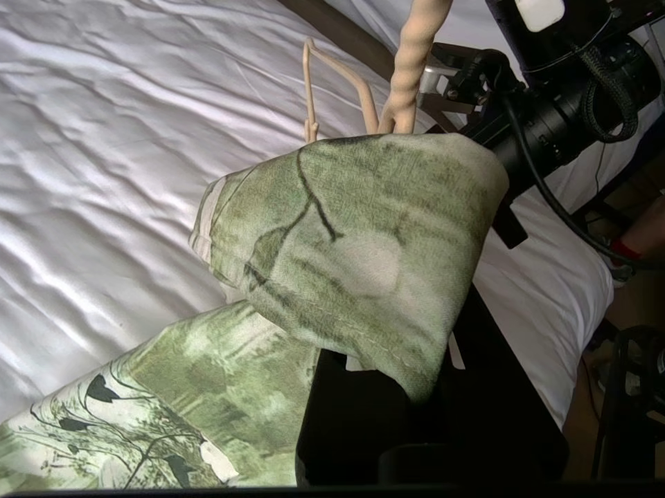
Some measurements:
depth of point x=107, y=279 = 16 inches
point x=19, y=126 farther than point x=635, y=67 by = 9 inches
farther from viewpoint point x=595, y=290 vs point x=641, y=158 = point x=641, y=158
